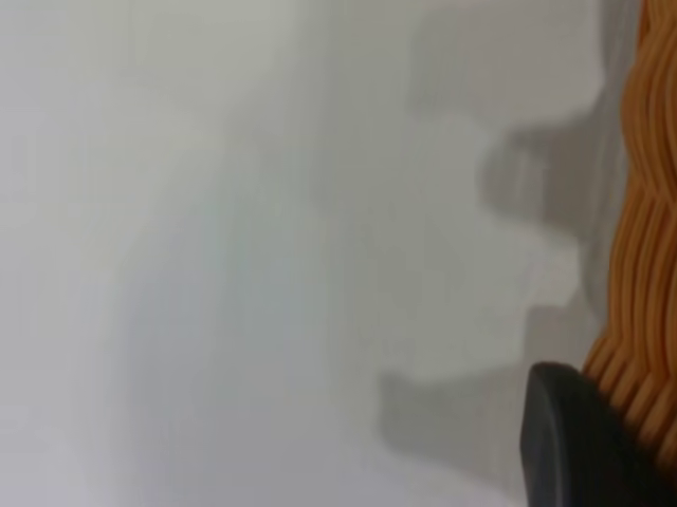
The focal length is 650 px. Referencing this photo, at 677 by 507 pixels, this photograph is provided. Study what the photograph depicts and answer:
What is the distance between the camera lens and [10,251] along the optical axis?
247mm

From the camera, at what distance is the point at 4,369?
256 mm

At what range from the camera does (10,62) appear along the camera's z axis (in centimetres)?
23.7

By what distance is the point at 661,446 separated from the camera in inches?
3.76

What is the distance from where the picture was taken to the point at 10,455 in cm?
26.2

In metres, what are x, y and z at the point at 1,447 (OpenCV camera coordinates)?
(-0.138, 0.075, 0.263)

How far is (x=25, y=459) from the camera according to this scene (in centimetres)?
25.9

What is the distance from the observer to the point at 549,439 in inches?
4.20

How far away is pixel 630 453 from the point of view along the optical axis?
0.10 meters

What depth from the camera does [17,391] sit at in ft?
0.84

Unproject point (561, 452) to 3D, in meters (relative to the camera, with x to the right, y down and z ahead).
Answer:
(0.031, 0.028, 0.095)
